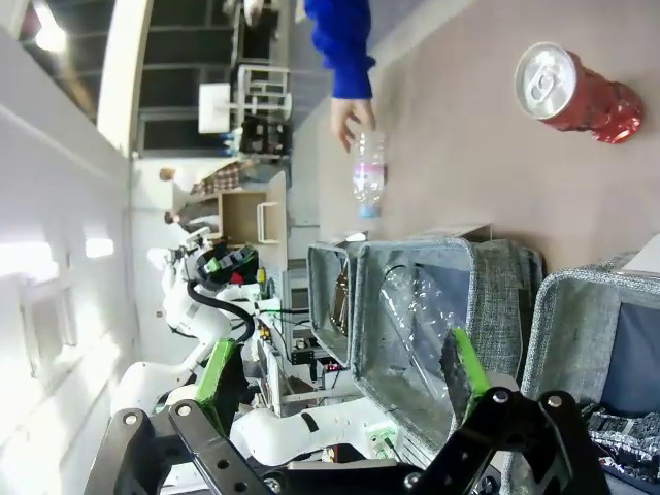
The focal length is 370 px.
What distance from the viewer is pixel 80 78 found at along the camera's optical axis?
384.8 cm

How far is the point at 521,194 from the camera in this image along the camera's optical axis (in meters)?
0.367

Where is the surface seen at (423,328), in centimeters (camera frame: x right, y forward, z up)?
(14.1, 55.6, -11.2)

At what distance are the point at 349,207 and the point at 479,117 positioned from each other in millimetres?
447

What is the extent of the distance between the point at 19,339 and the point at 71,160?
179.9 centimetres

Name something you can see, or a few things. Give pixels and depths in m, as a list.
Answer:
- red can (572,93): 0.174 m
- Can basket (578,310): 0.275 m

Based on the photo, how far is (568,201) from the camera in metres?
0.306

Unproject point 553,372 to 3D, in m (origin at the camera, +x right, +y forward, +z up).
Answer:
(0.197, 0.282, -0.104)

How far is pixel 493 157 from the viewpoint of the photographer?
0.405 meters

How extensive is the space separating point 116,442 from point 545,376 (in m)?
0.311

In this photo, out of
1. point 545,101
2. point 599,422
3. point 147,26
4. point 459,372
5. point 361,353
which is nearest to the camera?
point 459,372

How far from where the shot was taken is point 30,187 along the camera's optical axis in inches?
84.49

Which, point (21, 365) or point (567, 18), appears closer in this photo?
point (567, 18)

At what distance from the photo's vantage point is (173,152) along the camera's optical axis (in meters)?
4.937

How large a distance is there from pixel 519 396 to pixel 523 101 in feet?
0.652

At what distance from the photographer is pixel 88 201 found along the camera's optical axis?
11.084 ft

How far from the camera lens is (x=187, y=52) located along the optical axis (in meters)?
4.685

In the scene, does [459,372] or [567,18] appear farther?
[567,18]
